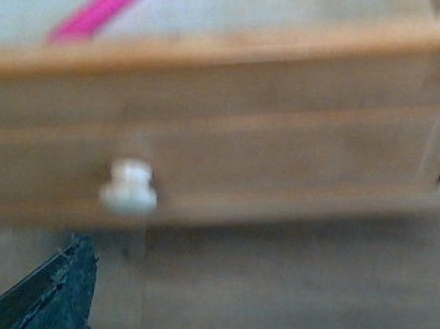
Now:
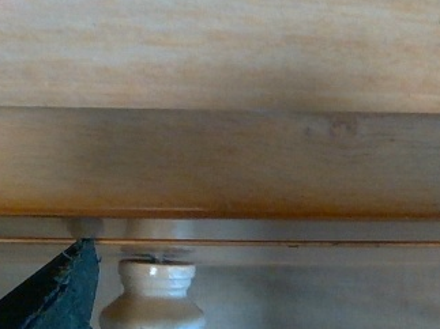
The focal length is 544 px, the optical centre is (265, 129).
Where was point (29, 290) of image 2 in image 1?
on the gripper
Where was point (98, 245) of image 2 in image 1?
on the gripper
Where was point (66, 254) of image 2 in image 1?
on the gripper
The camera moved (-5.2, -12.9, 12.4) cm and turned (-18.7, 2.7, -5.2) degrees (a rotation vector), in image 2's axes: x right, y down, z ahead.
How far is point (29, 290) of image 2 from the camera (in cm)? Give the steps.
In image 1: it moves with the camera, so can't triangulate
Depth ≈ 8.0 cm
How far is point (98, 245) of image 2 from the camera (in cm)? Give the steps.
In image 1: it moves with the camera, so can't triangulate
Depth ≈ 10.2 cm
